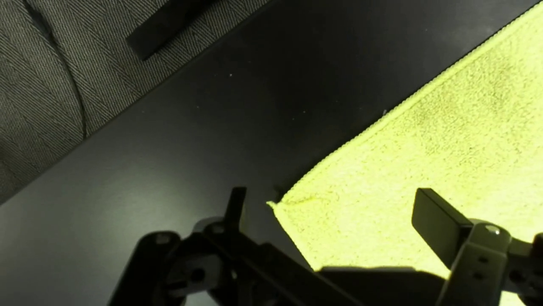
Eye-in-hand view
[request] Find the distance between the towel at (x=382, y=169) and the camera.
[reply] Depth: 215mm.
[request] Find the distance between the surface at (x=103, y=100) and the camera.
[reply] Depth: 966mm.
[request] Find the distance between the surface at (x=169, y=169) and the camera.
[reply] Depth: 221mm.
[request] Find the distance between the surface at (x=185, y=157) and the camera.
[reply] Depth: 218mm.
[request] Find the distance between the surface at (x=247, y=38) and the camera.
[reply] Depth: 197mm.
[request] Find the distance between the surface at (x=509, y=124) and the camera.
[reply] Depth: 204mm.
